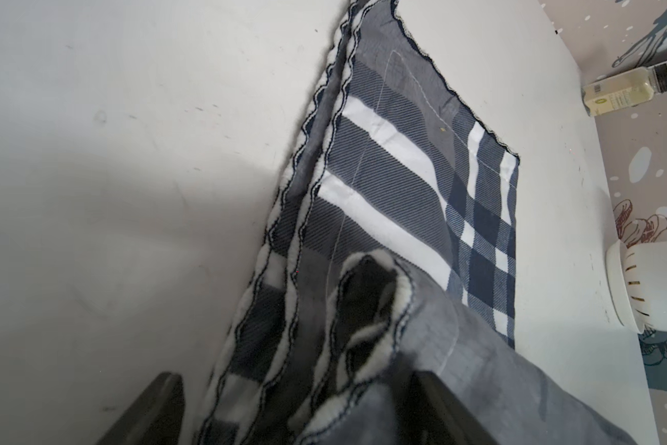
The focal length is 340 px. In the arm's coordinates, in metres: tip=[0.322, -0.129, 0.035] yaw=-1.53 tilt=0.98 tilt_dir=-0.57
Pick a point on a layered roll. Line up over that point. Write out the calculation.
Layered roll: at (290, 316)
Going straight down, the gripper lands at: (298, 385)
Gap right in the image ≈ 0.014 m (as if seen from straight overhead; perspective puts the point's pixel left of the landing spot)
Gap up in the image ≈ 0.015 m
Image right, in the arm's axes = (cos(yaw), sin(yaw)) = (cos(-1.53), sin(-1.53)) = (0.041, -0.999)
Image up, in the arm's axes = (-sin(yaw), cos(yaw)) = (0.999, 0.041)
Move = gap right × image right + gap up × image up = 0.014 × (0.041, -0.999) + 0.015 × (0.999, 0.041) = (0.016, -0.013) m
New position = tip + move = (0.322, -0.129) + (0.016, -0.013) = (0.338, -0.142) m
Distance to move = √(0.016² + (-0.013)²) = 0.021 m
Lined up before the move (within 0.02 m)? 0.021 ≥ 0.02, so no
